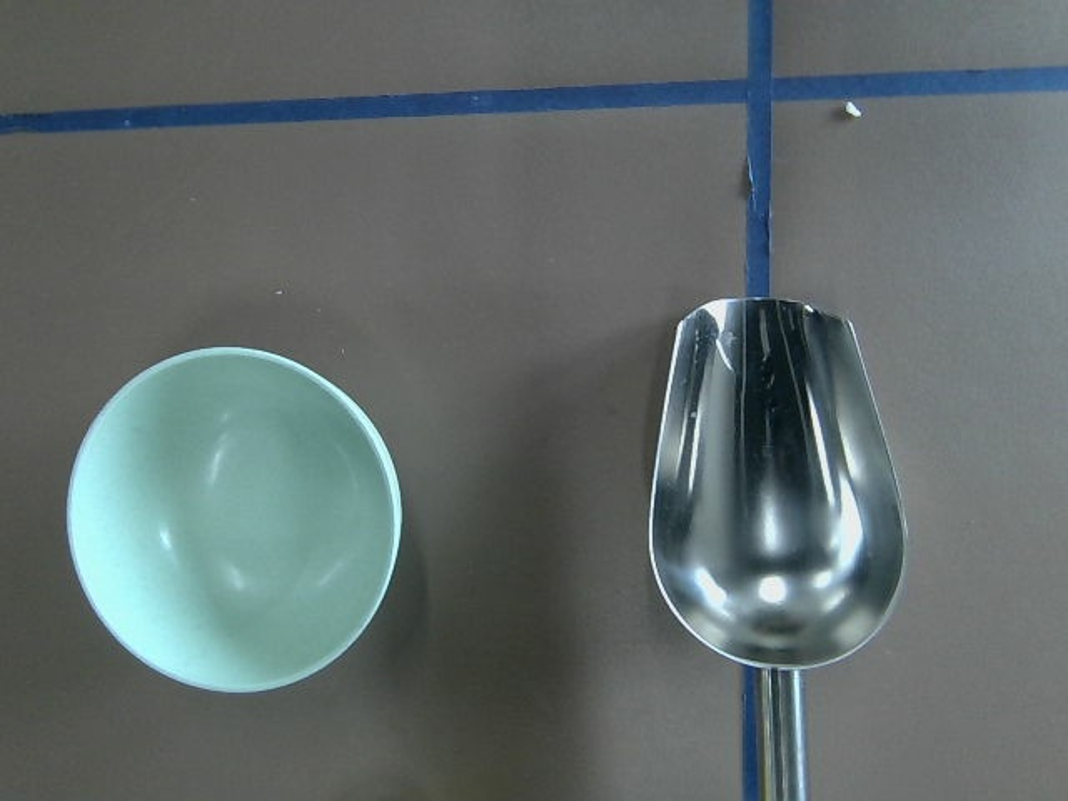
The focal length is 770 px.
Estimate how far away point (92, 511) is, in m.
0.32
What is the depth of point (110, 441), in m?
0.32
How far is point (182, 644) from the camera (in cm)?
32.6
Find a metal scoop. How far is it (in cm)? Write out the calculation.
Location: (776, 499)
Opposite edges: (649, 549), (905, 549)
Size in the image = 905 - 649 = 256 px
Physical size ~ 9.9 cm
Distance from the camera = focal length * physical size / size in the image = 770 * 9.9 / 256 = 29.8 cm
